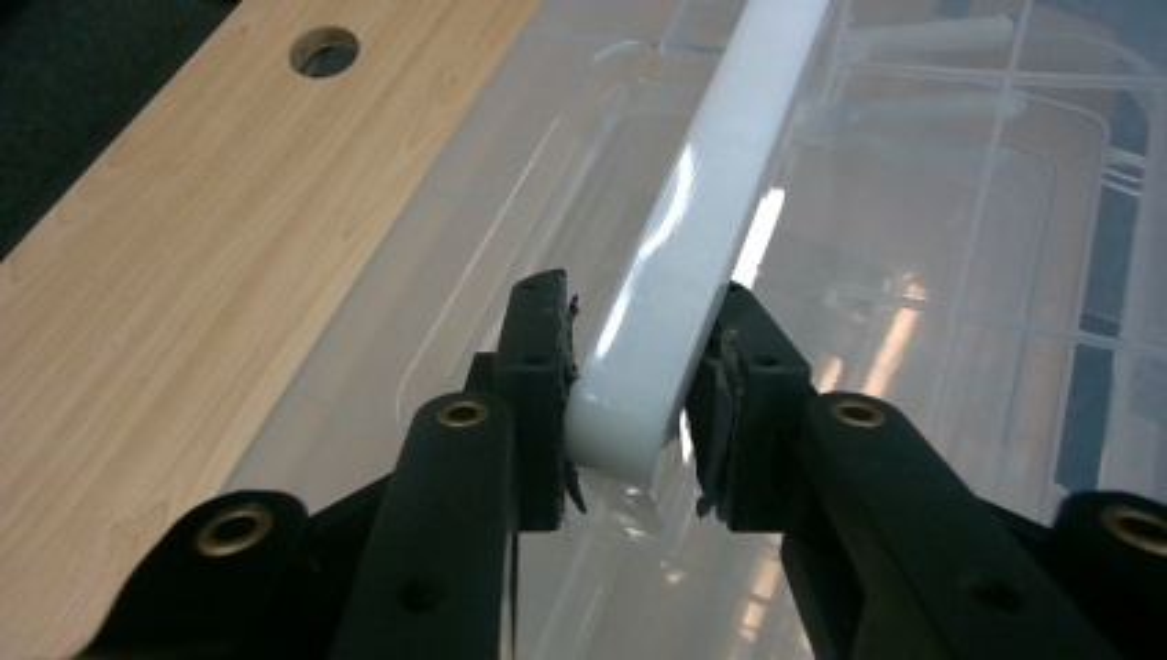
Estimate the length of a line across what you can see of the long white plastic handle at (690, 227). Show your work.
Physical size ≈ 1.5 cm
Edges: (653, 213), (738, 245)
Size in the image = √((738 − 653)² + (245 − 213)²) = 91 px
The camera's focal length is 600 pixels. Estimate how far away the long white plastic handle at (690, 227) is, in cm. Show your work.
Distance from the camera = focal length × physical size ÷ size in the image = 600 × 1.5 ÷ 91 = 9.9 cm
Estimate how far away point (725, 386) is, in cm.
8.8
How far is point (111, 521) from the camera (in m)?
0.30
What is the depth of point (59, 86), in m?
1.24
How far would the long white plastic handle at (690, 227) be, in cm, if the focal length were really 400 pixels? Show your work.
Distance from the camera = focal length × physical size ÷ size in the image = 400 × 1.5 ÷ 91 = 6.6 cm
